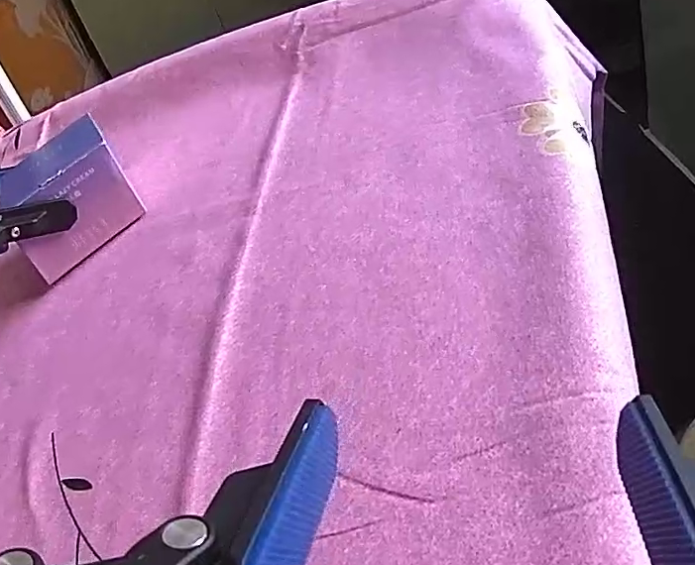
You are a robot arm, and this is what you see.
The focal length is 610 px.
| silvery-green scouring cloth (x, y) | Silvery-green scouring cloth not found. |
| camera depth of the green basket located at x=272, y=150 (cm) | Not in this picture. |
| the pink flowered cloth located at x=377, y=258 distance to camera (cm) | 26 |
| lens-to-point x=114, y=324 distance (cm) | 30 |
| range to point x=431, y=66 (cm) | 35 |
